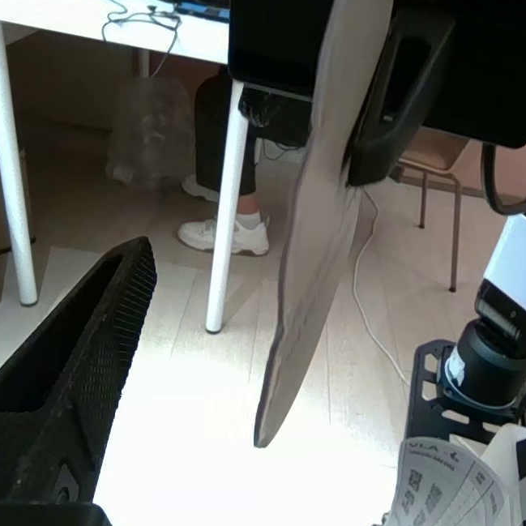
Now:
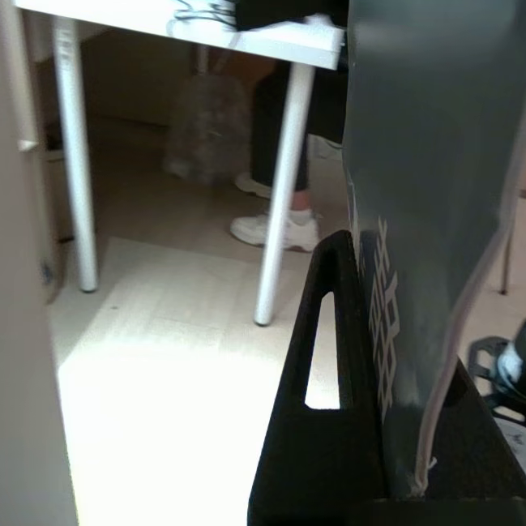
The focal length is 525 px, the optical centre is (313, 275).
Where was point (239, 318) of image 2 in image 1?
[189, 326]
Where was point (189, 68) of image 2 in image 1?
[130, 71]
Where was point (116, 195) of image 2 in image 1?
[56, 203]
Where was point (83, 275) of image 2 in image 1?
[21, 287]
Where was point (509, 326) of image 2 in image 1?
[456, 327]
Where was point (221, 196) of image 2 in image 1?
[168, 201]
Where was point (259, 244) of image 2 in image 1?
[208, 249]
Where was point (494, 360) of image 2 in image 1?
[440, 364]
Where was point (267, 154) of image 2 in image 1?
[212, 157]
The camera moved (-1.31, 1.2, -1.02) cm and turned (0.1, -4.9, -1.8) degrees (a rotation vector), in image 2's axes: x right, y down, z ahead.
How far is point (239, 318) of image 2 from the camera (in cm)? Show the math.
Same point in image 1: (189, 326)
Lens distortion: small
With the camera's turn undone = (189, 326) rotated by (-0.1, 4.9, 1.8) degrees = (234, 323)
Parallax in x = 234 − 239 = -5 px, too small to triangulate
Depth ≈ 143.2 cm
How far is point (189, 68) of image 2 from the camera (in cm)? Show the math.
Same point in image 1: (130, 71)
Lens distortion: small
With the camera's turn undone = (130, 71) rotated by (-0.1, 4.9, 1.8) degrees = (185, 72)
Parallax in x = 185 − 189 = -4 px, too small to triangulate
Depth ≈ 198.6 cm
